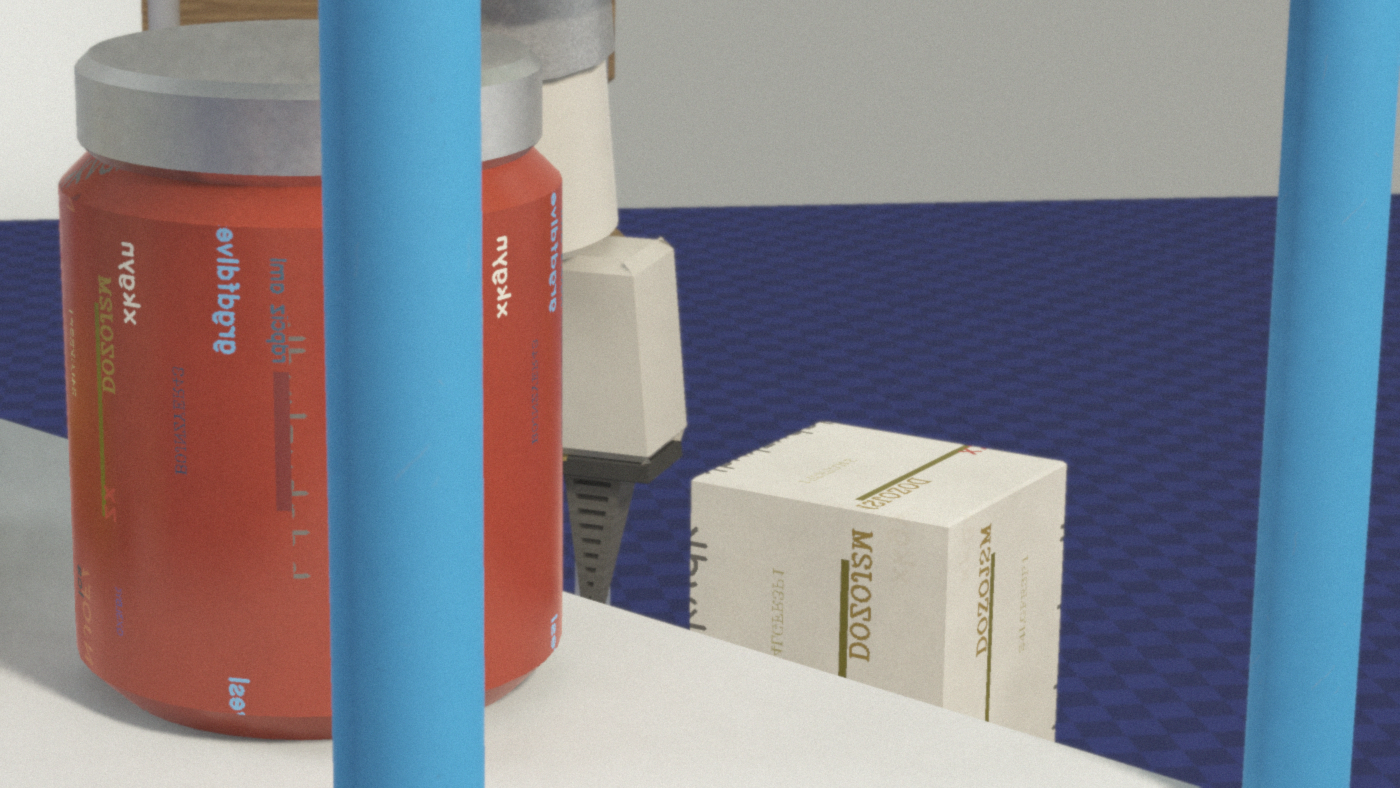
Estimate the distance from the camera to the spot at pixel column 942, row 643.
0.8 meters.
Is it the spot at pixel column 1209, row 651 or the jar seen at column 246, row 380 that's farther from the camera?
The spot at pixel column 1209, row 651.
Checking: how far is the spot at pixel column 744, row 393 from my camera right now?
4.1 meters.
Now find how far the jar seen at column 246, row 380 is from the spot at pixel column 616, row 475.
0.5 meters.
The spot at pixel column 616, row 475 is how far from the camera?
0.9 meters.
